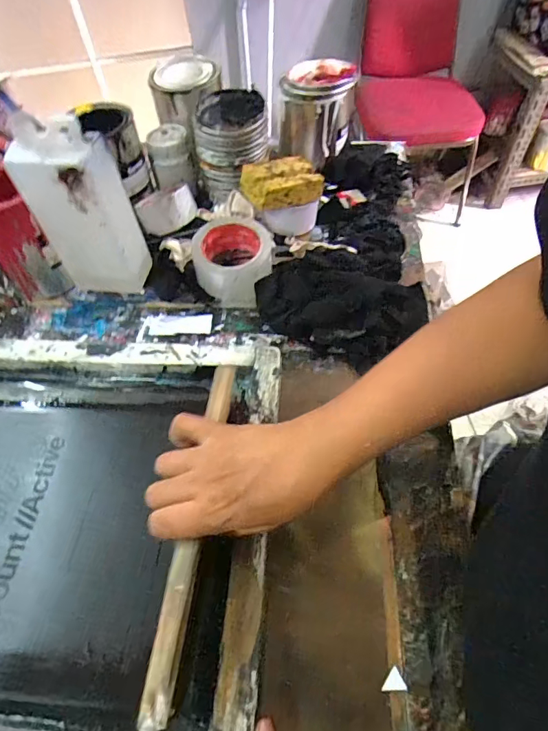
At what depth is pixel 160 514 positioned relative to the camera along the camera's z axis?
0.33 meters

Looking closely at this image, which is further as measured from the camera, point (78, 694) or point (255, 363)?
point (255, 363)

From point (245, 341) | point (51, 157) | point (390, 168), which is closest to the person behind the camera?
point (51, 157)

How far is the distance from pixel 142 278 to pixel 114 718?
45.4 cm

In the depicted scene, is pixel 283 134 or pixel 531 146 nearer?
pixel 283 134

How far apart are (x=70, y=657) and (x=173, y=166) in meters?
0.61

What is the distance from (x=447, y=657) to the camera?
37.2 cm

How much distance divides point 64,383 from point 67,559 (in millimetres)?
209

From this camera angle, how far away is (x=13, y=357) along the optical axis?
529mm

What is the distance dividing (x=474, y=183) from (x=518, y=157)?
18.3 cm

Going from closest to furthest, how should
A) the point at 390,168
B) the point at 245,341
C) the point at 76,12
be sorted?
the point at 245,341 → the point at 390,168 → the point at 76,12

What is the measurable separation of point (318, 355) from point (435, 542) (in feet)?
0.76

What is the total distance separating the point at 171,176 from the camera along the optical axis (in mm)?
671

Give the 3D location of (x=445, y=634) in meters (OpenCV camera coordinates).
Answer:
(0.138, 0.216, 0.381)

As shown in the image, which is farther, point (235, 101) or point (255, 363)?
point (235, 101)

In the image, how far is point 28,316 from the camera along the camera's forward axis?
0.61m

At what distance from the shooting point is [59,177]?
455 millimetres

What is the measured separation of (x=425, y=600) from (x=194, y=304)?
41.3 cm

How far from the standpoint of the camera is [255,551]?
0.39 metres

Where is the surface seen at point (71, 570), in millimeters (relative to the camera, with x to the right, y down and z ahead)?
(-189, 189, 422)

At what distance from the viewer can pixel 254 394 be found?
482 mm

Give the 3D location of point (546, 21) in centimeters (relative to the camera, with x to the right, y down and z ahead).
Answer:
(91.1, -115.2, 148.8)

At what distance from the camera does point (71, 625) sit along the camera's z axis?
1.303 ft
